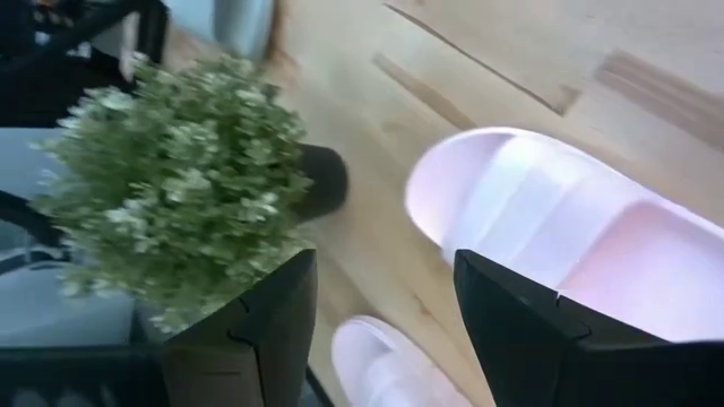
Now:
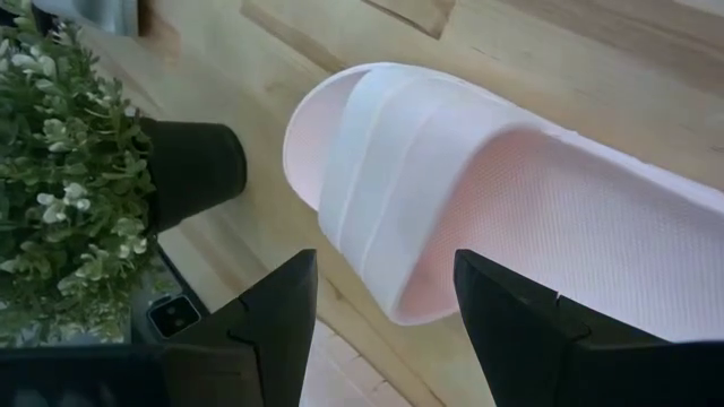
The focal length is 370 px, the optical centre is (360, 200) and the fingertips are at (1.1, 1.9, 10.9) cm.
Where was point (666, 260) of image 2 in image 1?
out of view
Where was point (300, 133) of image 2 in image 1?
[426, 176]
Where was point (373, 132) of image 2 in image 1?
[517, 189]
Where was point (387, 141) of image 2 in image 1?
[530, 199]
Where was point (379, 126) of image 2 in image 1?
[523, 185]
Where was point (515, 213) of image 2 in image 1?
[631, 269]
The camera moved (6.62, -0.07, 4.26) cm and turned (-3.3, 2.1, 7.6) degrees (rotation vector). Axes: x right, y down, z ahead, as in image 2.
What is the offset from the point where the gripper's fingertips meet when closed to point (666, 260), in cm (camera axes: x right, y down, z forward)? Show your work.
In image 1: out of view, so can't triangulate
Depth by eye ≈ 13.3 cm
Right of the camera ≈ 11.2 cm
Down from the camera ≈ 2.2 cm
Offset = (right, down, depth) − fingertips = (11.2, 2.2, 13.3) − (1.1, 1.9, 10.9) = (10.1, 0.3, 2.4) cm
Would the fingertips close on that exact spot? no
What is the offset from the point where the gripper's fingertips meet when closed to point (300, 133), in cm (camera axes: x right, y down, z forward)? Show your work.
In image 1: (426, 176)
Lens distortion: small
Corrected for the turn = (426, 176) rotated by (3.3, -2.1, -7.6) degrees = (407, 147)
Shift in x = 407 − 300 = 107 px
Pixels from centre = 407 − 360 = 47 px
Depth = (focal length × move right − pixels from centre × move ahead) ÷ shift = (370 × 6.62 − 47 × 4.26) ÷ 107 = (2449.4 − 200.22) ÷ 107 = 2249.18 ÷ 107 = 21.0 cm
Right of the camera = (x − centre x) × depth ÷ focal length = (300 − 360) × 21.0 ÷ 370 = -3.4 cm
Down from the camera = (y − centre y) × depth ÷ focal length = (133 − 200) × 21.0 ÷ 370 = -3.8 cm
Offset = (right, down, depth) − fingertips = (-3.4, -3.8, 21.0) − (1.1, 1.9, 10.9) = (-4.5, -5.7, 10.1) cm
Would the fingertips close on that exact spot? no
